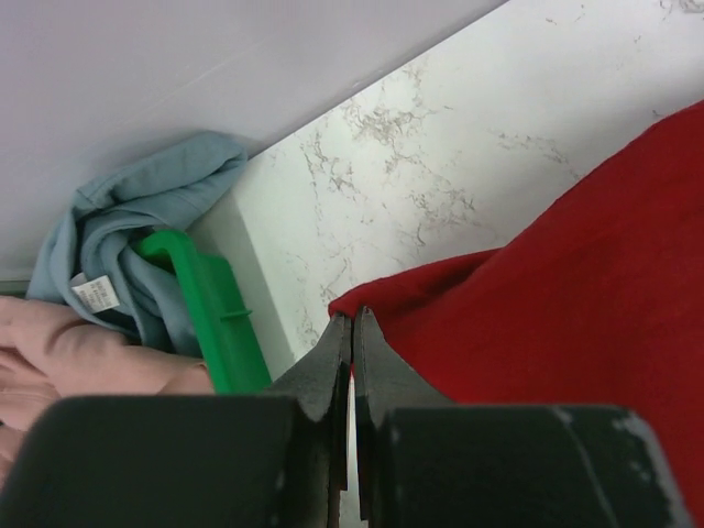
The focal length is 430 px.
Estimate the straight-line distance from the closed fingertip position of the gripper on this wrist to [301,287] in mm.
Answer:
153

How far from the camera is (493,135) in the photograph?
252 mm

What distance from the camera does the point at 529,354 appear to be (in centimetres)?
23.3

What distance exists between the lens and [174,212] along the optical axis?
271 mm

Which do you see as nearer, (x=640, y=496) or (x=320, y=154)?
(x=640, y=496)

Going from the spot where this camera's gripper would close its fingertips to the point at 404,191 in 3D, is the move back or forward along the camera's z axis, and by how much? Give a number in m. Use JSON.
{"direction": "forward", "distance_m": 0.122}

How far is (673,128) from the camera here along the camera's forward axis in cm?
20.8

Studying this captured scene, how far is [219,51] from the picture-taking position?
208mm

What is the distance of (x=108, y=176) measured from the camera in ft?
0.79

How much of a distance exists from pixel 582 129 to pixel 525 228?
6.1 cm

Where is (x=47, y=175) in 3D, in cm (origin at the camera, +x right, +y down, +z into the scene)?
(-18.0, -5.2, 24.7)

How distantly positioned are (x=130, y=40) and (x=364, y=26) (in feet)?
0.38

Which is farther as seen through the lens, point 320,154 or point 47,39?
point 320,154

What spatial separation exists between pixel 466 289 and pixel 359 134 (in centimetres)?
12.6

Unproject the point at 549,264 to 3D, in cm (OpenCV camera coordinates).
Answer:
(10.2, -0.1, 22.8)

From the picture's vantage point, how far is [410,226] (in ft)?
0.89

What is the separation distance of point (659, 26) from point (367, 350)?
0.793 ft

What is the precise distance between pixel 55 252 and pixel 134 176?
0.07 m

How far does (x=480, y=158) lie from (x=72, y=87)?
0.21 meters

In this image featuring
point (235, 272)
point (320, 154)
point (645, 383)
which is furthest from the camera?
point (235, 272)

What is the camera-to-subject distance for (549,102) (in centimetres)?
24.1

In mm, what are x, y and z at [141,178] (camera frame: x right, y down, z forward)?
(-127, -51, 252)

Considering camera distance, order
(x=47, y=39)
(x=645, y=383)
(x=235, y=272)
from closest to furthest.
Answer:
(x=47, y=39) < (x=645, y=383) < (x=235, y=272)

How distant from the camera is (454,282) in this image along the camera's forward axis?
231 mm

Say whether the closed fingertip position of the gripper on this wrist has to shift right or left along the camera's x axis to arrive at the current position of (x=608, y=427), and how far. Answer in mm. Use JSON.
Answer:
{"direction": "right", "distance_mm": 21}

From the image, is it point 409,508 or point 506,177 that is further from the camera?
point 506,177

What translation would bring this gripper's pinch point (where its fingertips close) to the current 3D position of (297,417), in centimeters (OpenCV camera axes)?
(-0.4, -0.5, -11.2)
